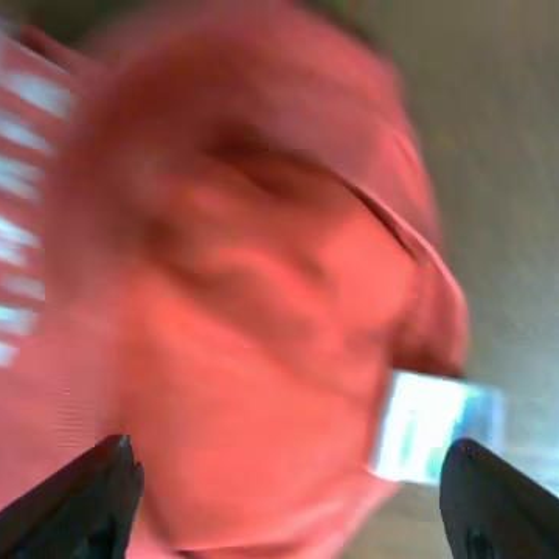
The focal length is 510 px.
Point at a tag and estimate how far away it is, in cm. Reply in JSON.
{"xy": [434, 427], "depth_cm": 19.5}
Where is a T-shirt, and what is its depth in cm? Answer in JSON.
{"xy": [216, 295], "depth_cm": 18.1}
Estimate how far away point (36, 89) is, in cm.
21.8
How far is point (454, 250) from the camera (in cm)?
18.7
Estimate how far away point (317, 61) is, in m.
0.174
